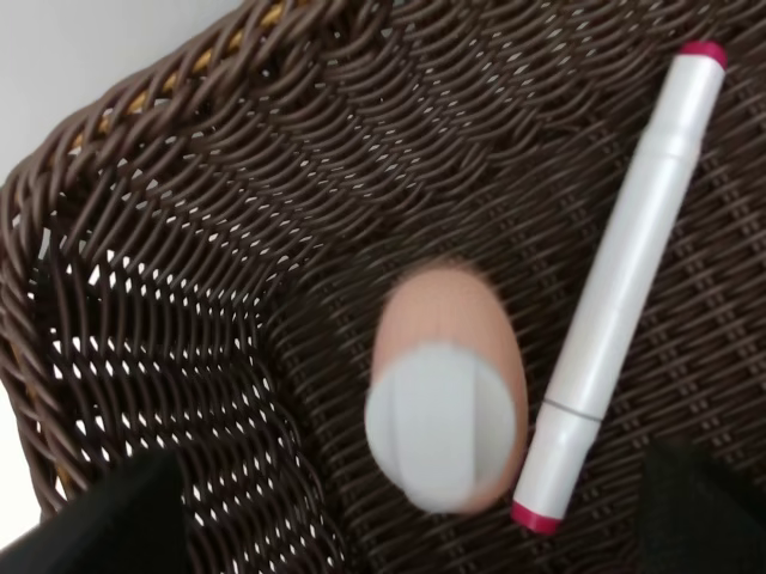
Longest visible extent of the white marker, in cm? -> Physically, the white marker is about 15.4 centimeters in length.
